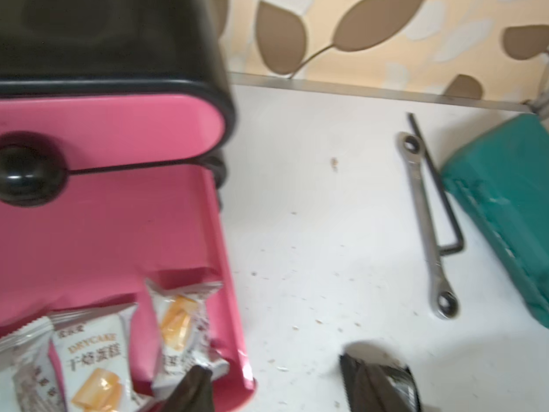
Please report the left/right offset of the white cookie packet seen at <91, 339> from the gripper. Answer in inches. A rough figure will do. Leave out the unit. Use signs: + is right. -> -5
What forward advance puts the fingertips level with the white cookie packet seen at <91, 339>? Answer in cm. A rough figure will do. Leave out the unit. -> 7
